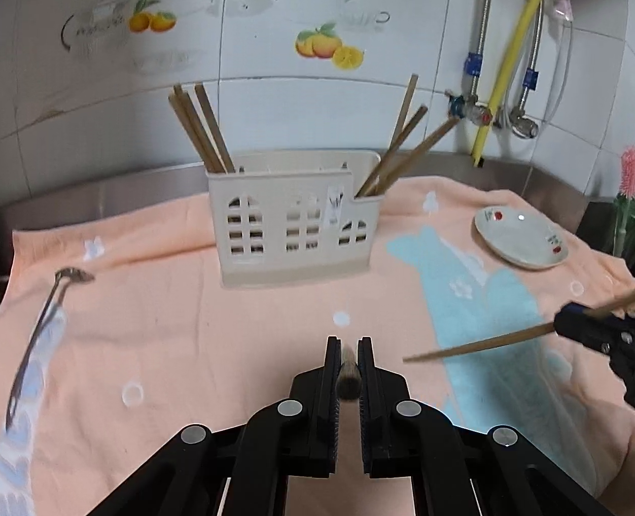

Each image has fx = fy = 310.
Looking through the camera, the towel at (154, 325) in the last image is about 31 cm away.
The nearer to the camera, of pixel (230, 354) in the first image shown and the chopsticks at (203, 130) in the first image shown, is the chopsticks at (203, 130) in the first image shown.
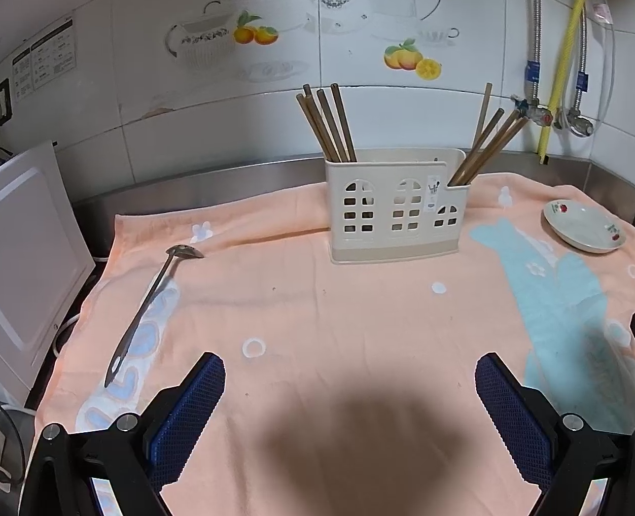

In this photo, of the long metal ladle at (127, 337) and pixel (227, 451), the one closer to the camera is pixel (227, 451).
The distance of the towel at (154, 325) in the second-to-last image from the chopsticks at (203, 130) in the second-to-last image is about 21 cm.
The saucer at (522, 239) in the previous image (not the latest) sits 49 cm from the camera.
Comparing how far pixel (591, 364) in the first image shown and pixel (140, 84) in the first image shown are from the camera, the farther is pixel (140, 84) in the first image shown.
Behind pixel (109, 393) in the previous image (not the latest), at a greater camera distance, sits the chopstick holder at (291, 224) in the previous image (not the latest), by 10 cm.
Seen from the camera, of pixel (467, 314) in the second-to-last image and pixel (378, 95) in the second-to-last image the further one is pixel (378, 95) in the second-to-last image.
